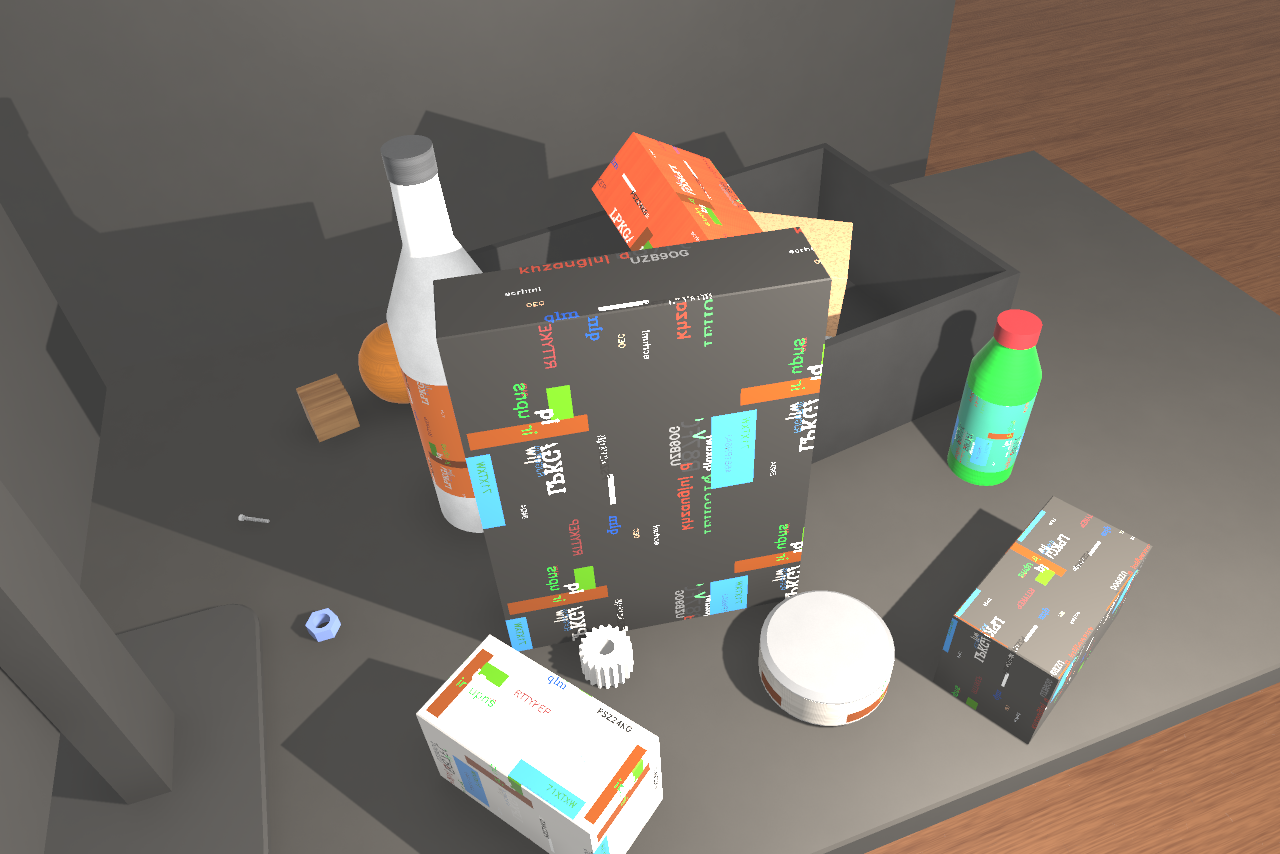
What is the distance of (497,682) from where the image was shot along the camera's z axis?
0.542 metres

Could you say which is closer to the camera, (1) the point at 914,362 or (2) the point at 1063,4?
(1) the point at 914,362

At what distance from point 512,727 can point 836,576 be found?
0.271 meters

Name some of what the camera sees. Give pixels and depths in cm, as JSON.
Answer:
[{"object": "can", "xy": [825, 657], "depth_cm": 59.0}, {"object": "box", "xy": [543, 753], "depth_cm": 50.8}]

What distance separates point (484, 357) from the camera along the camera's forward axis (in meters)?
0.471

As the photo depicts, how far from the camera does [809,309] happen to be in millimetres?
490

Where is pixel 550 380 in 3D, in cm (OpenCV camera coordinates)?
(-4.7, -2.4, 48.9)

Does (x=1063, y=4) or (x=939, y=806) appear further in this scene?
(x=1063, y=4)

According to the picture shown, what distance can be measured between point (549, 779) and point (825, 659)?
192 mm

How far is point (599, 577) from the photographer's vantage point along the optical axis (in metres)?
0.606

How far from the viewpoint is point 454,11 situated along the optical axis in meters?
1.001

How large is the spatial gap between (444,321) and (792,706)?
32.2cm

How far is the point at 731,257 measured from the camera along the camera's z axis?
0.498 metres

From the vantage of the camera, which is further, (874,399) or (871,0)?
(871,0)

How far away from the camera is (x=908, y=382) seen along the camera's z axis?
0.756 metres

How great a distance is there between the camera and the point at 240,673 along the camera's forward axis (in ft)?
2.068

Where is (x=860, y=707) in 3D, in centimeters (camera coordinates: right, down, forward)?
(13.6, 17.3, 57.9)

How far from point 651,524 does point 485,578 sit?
6.77 inches
